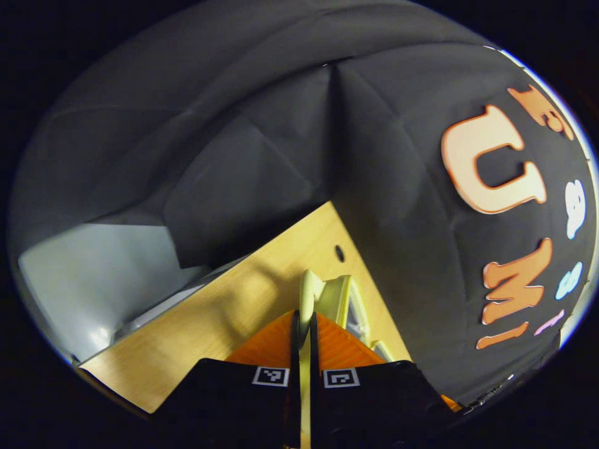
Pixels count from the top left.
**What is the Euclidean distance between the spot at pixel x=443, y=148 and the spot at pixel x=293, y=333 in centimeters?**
61.7 centimetres

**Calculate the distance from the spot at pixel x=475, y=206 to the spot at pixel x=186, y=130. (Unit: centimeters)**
92.2 centimetres

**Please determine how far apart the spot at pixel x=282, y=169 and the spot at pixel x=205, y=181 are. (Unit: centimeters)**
30.0 centimetres

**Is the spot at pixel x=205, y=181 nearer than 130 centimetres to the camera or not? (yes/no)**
yes

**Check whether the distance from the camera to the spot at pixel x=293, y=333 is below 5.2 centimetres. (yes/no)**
no

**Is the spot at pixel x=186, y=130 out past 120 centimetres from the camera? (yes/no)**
no

